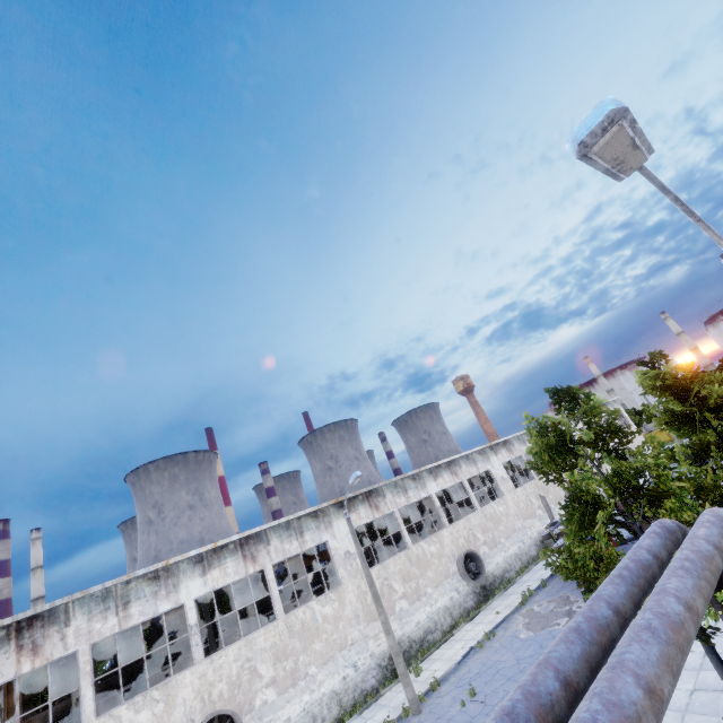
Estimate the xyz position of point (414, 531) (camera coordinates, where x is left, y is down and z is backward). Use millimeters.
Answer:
(-6857, 22193, -47188)

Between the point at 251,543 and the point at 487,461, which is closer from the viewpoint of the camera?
the point at 251,543

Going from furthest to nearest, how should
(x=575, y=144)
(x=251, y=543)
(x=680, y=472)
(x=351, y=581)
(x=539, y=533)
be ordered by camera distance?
(x=539, y=533)
(x=351, y=581)
(x=251, y=543)
(x=680, y=472)
(x=575, y=144)

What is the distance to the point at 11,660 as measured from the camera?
14.0m

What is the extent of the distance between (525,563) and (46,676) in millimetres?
40872

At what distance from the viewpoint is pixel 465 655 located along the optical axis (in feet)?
62.9

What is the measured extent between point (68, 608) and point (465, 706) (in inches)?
681

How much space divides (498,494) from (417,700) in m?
43.8

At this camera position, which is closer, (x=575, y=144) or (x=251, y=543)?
(x=575, y=144)

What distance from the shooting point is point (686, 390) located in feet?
63.0

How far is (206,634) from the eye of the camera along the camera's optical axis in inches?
1235

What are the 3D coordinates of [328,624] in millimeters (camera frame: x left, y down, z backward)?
(1854, 14611, -20109)

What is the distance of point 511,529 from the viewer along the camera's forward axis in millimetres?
30906

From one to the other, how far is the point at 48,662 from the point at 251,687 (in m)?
8.49

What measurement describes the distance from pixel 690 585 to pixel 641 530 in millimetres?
5497

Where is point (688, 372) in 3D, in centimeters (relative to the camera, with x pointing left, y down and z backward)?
(-1815, 60, -2006)

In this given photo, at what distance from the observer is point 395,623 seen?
22.0 m

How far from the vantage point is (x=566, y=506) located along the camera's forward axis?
1045cm

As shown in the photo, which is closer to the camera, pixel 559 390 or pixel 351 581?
pixel 559 390

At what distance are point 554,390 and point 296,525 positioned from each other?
17195 millimetres

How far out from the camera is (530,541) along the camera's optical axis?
3123 centimetres

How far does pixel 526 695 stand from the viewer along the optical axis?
4445 mm

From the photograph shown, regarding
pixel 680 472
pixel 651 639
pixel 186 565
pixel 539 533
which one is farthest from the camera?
pixel 539 533
